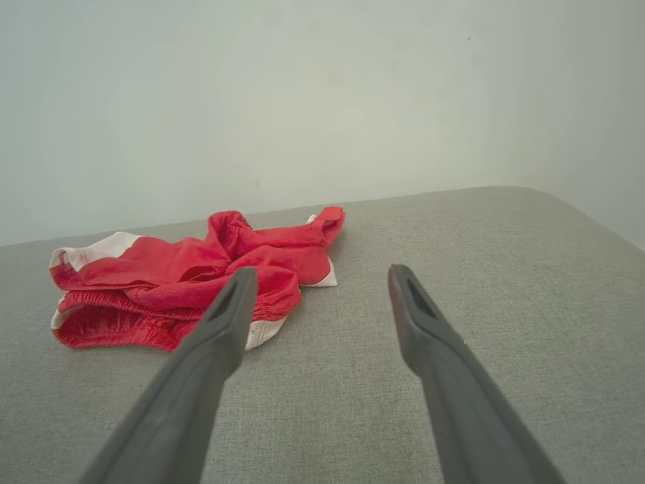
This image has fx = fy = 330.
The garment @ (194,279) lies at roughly 27.8 cm from the camera.
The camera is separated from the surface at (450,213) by 42.9 cm.
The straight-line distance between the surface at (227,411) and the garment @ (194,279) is 11.2 cm.
